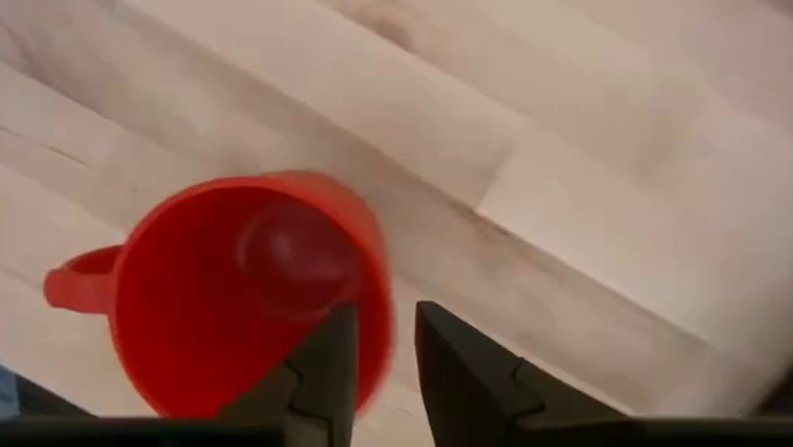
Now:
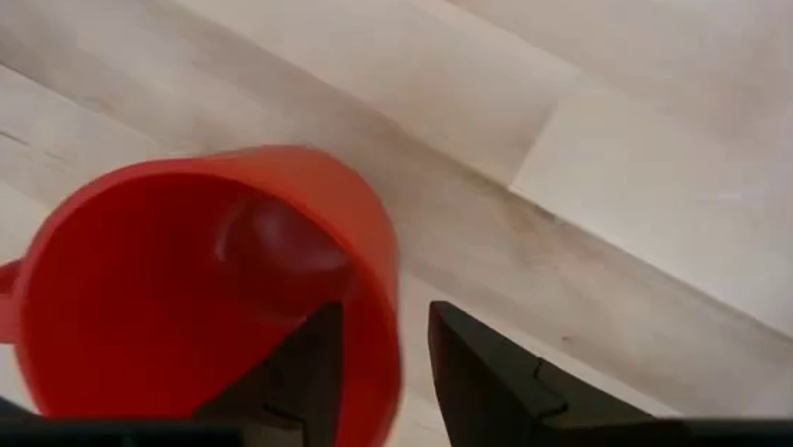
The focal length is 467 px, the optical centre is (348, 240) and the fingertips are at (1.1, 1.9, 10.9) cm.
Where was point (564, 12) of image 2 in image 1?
[517, 76]
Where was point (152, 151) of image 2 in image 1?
[184, 169]
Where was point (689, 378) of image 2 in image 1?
[620, 371]
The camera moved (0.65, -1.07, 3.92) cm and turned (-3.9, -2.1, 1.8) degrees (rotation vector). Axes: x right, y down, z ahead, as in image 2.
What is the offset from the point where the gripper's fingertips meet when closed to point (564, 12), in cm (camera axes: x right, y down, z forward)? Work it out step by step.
Match in image 1: (517, 76)
Lens distortion: small
Without the rotation = (517, 76) rotated by (3.9, 2.1, -1.8) degrees = (536, 31)
Disparity in x = 536 - 564 = -28 px
Pixels from centre = 536 - 348 = 188 px
Depth = (focal length · move right - pixels from centre · move ahead) / disparity = (467 · 0.65 - 188 · 3.92) / (-28) = (303.55 - 736.96) / (-28) = -433.41 / (-28) = 15.5 cm
Right of the camera ≈ 7.3 cm
Down from the camera ≈ -7.7 cm
Offset = (right, down, depth) - fingertips = (7.3, -7.7, 15.5) - (1.1, 1.9, 10.9) = (6.2, -9.6, 4.6) cm
Would closing now pinch that exact spot? no
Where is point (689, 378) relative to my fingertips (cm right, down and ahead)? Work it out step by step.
Match in image 1: (620, 371)
Lens distortion: small
Without the rotation = (620, 371) rotated by (3.9, 2.1, -1.8) degrees = (642, 331)
Disparity in x = 642 - 689 = -47 px
Pixels from centre = 642 - 348 = 294 px
Depth = (focal length · move right - pixels from centre · move ahead) / disparity = (467 · 0.65 - 294 · 3.92) / (-47) = (303.55 - 1152.48) / (-47) = -848.93 / (-47) = 18.1 cm
Right of the camera ≈ 13.4 cm
Down from the camera ≈ 5.4 cm
Offset = (right, down, depth) - fingertips = (13.4, 5.4, 18.1) - (1.1, 1.9, 10.9) = (12.3, 3.5, 7.2) cm
Would closing now pinch that exact spot? no
